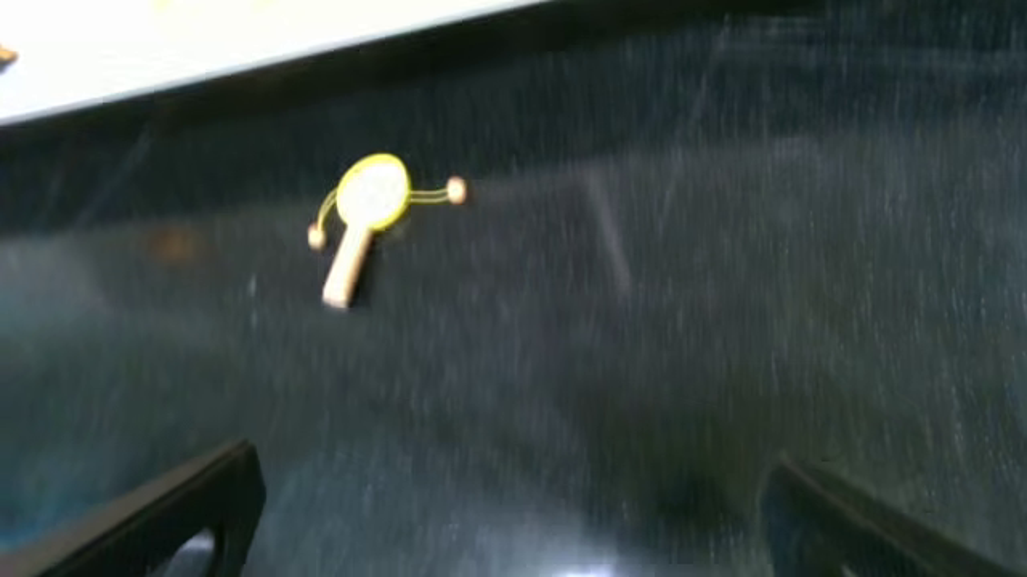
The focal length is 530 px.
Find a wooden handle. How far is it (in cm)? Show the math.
Position in the image: (344, 273)
Edges: (332, 306), (360, 226)
Span in pixels = √((360 − 332)² + (306 − 226)²) = 85 px
Actual span ≈ 5.3 cm
Depth = focal length × actual span ÷ span in pixels = 530 × 5.3 ÷ 85 = 33.0 cm
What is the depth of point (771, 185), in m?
0.274
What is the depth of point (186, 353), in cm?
35.9
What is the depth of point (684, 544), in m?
0.231
